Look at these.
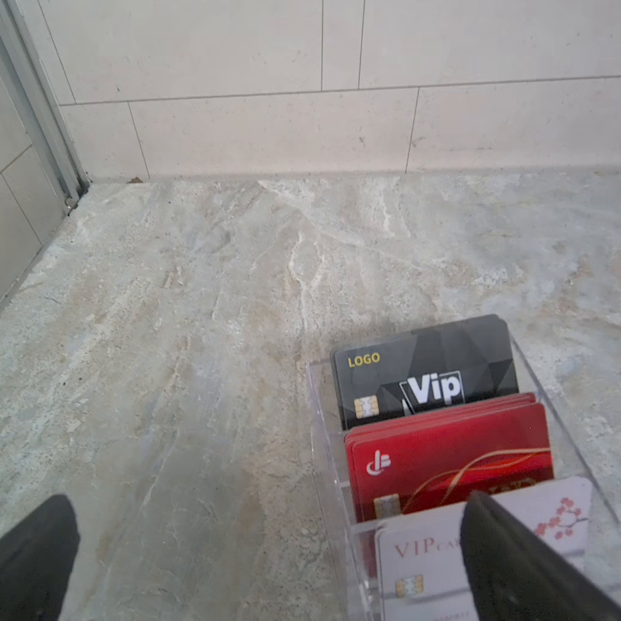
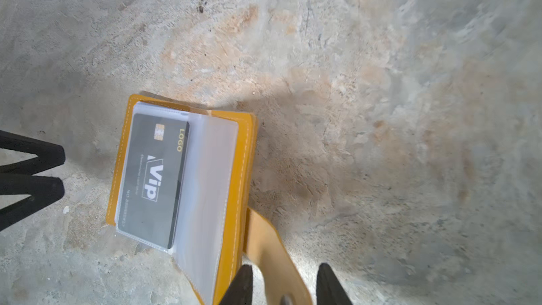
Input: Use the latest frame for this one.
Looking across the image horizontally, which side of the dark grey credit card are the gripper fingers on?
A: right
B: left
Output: A
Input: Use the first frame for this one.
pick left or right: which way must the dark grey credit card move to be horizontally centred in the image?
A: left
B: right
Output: A
